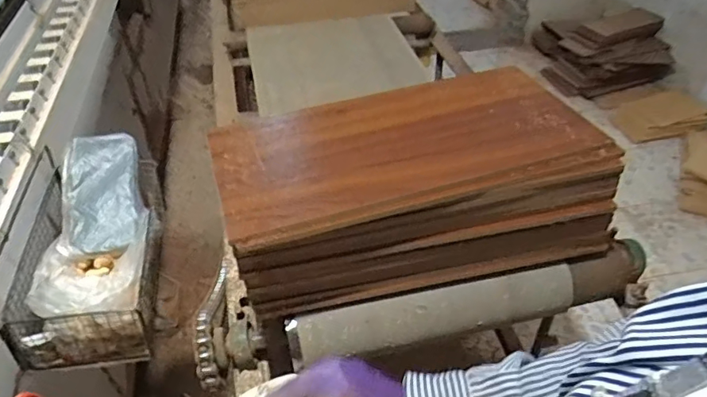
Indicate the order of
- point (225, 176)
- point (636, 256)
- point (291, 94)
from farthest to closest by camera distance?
point (291, 94)
point (636, 256)
point (225, 176)

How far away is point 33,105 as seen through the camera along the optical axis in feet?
2.287

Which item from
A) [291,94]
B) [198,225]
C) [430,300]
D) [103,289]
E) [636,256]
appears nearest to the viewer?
[103,289]

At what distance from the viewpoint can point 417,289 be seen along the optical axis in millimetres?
708

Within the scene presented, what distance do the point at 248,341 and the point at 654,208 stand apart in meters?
1.957

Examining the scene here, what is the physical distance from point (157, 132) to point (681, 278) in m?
2.005

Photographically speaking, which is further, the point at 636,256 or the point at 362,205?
the point at 636,256

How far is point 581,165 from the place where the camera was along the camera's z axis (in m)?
0.665

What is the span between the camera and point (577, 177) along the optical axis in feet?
2.192

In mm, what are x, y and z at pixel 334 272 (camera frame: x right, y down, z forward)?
(-25, 95, 662)

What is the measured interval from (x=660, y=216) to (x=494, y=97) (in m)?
1.668

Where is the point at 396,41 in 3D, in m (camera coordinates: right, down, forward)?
(0.119, -0.430, 1.411)

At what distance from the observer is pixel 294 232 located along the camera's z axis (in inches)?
22.64

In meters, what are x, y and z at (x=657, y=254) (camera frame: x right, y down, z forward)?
(1.059, 0.195, 1.794)

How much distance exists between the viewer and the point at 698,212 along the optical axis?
197.7 cm

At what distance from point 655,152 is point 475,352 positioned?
151.0 centimetres

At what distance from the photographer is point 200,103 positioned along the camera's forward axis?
2558mm

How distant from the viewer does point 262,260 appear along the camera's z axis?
62.1cm

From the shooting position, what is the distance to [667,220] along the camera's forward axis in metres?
1.930

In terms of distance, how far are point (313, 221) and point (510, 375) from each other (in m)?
0.255

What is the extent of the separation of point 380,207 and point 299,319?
0.205 meters

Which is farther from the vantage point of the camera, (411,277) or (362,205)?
(411,277)

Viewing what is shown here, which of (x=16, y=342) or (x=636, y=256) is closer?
(x=16, y=342)
